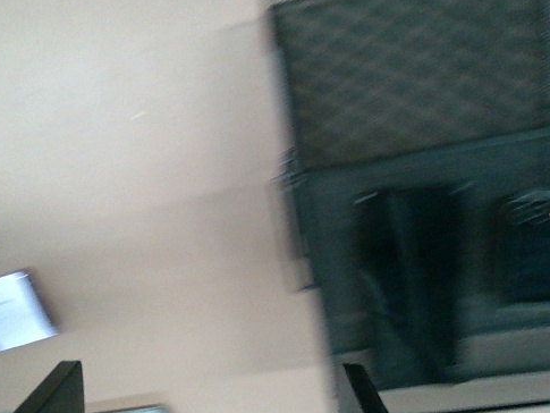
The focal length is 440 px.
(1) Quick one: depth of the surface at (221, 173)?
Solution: The camera is 0.447 meters from the surface at (221, 173).
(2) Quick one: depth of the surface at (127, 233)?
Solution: The camera is 0.467 meters from the surface at (127, 233).
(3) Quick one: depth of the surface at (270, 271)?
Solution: The camera is 0.472 meters from the surface at (270, 271).
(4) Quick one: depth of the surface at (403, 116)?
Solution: The camera is 0.429 meters from the surface at (403, 116).
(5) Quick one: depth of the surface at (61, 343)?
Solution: The camera is 0.504 meters from the surface at (61, 343).
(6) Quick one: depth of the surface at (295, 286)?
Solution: The camera is 0.476 meters from the surface at (295, 286).
